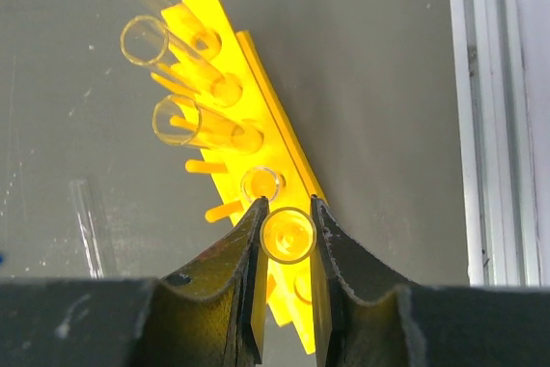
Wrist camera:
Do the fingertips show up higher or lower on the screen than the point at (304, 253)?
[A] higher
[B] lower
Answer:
A
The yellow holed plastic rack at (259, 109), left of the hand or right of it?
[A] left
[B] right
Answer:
A
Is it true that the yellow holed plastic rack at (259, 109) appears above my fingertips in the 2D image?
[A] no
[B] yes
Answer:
B
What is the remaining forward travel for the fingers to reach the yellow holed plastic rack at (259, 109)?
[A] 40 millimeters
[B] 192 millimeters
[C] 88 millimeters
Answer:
C
